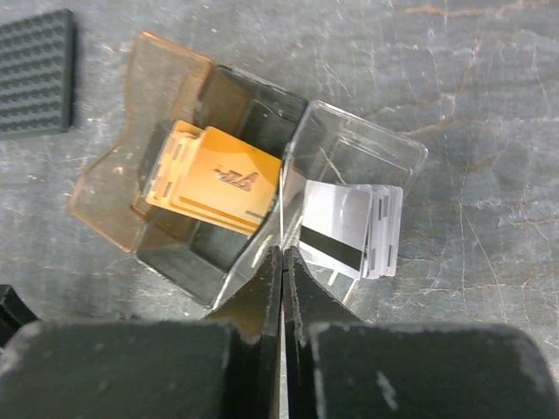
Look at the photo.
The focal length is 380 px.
Relative to the camera, the point at (191,75) sits at a depth of 27.9 centimetres.
Judging by eye, the brown translucent box @ (106,196) is 38.0 centimetres from the camera.
Measured from the camera, the black gridded mat @ (27,74) is 41.9 centimetres away.
Of the point at (221,136) and the point at (57,58), the camera is closer to the point at (221,136).
The point at (525,55) has a depth from the camera of 25.8 centimetres.
The point at (509,84) is at a depth of 26.1 centimetres.
